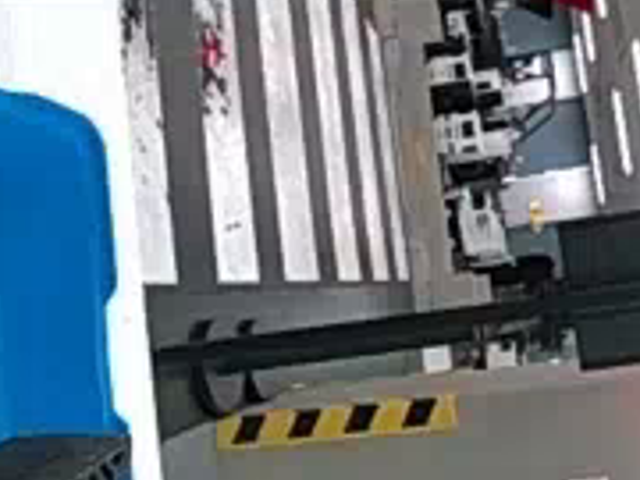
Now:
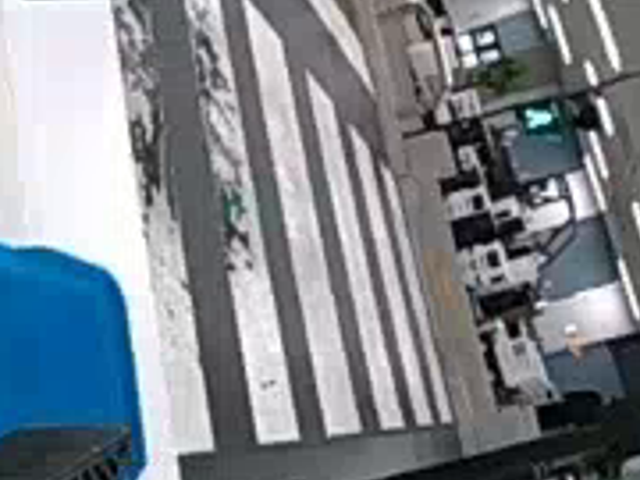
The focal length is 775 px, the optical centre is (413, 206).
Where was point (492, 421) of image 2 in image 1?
[448, 283]
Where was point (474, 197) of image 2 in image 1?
[457, 65]
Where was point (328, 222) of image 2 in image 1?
[307, 76]
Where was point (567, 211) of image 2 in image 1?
[547, 89]
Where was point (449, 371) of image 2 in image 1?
[411, 232]
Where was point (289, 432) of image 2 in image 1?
[250, 272]
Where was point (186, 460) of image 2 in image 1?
[151, 289]
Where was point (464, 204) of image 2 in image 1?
[445, 71]
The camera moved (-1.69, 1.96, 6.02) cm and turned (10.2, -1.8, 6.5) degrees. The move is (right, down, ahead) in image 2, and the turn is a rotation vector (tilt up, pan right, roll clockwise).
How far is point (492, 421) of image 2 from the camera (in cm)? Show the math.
Match in image 1: (448, 283)
Lens distortion: small
With the camera's turn undone = (448, 283) rotated by (-10.2, 1.8, -6.5) degrees = (491, 420)
Disparity in x = 491 - 492 = -1 px, too small to triangulate
Estimated depth: about 712.6 cm
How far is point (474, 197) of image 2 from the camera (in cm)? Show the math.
Match in image 1: (457, 65)
Lens distortion: small
With the camera's turn undone = (457, 65) rotated by (-10.2, 1.8, -6.5) degrees = (472, 199)
Disparity in x = 472 - 474 = -2 px, too small to triangulate
Estimated depth: about 838.6 cm
